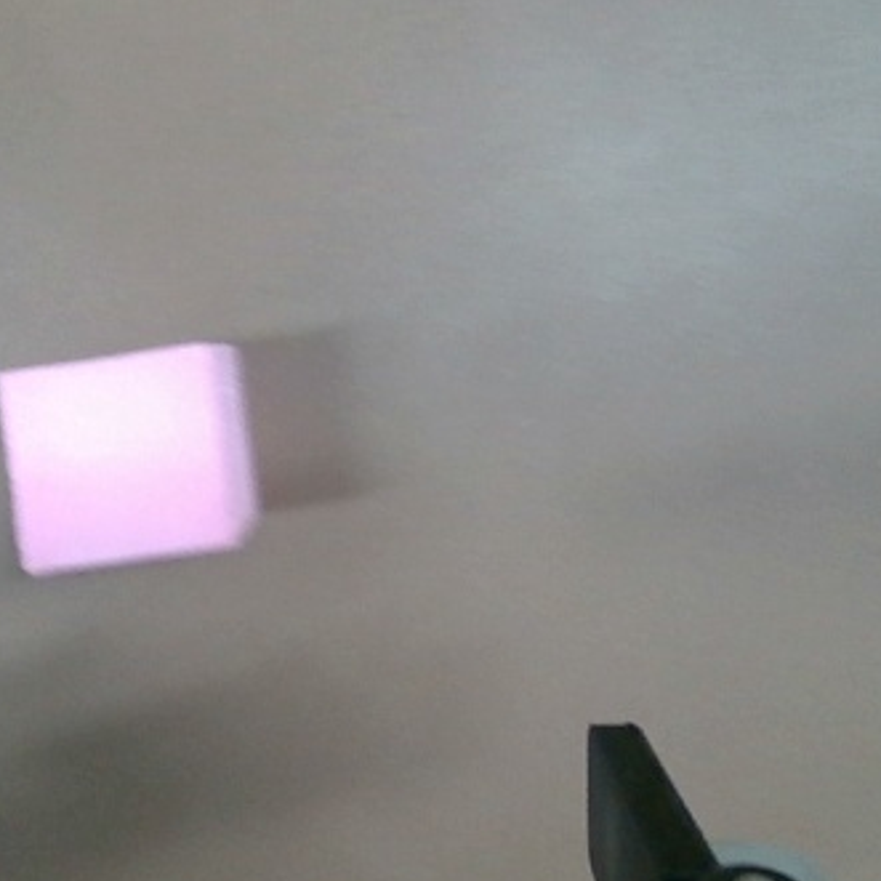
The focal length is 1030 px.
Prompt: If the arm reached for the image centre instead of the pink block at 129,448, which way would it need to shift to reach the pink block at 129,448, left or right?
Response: left

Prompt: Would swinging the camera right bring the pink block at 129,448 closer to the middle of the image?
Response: no

